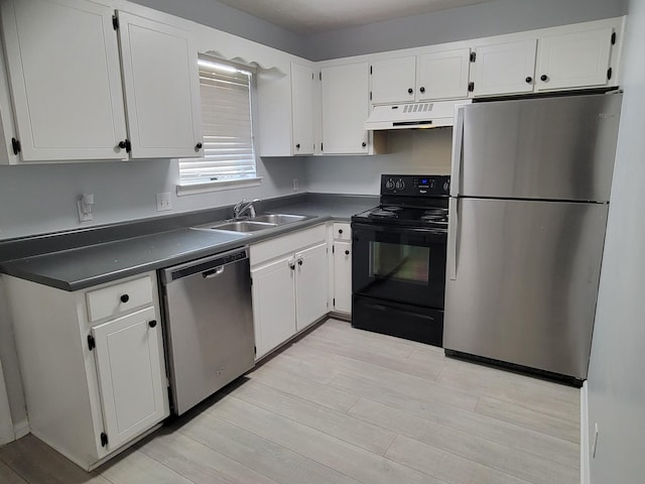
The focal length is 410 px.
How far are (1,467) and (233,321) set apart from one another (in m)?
1.24

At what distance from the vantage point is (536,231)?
245cm

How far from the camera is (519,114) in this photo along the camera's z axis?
239 centimetres

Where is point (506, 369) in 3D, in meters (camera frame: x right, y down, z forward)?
(1.22, 0.85, 2.71)

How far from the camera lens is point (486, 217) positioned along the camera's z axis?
258 centimetres

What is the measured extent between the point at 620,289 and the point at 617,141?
1095 mm

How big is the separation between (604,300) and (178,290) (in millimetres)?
2065

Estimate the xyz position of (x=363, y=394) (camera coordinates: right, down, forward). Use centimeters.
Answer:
(24, 91, 243)

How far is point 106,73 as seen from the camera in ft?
6.42

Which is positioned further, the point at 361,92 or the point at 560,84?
the point at 361,92

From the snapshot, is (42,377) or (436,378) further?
(436,378)

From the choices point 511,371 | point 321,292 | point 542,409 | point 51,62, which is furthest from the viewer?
point 321,292

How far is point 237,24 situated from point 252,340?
2378 millimetres

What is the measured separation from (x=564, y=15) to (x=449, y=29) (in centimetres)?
80

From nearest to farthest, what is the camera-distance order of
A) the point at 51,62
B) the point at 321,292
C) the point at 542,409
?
the point at 51,62 → the point at 542,409 → the point at 321,292

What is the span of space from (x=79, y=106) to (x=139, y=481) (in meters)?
1.71

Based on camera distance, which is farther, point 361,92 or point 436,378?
point 361,92

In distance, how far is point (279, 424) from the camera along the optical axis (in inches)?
85.9

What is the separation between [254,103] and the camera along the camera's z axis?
11.2 feet

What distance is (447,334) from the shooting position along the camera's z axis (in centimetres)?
285

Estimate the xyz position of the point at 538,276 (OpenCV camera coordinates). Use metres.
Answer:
(1.32, 0.21, 2.50)

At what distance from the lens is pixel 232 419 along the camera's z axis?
87.5 inches

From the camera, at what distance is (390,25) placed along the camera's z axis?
11.4ft
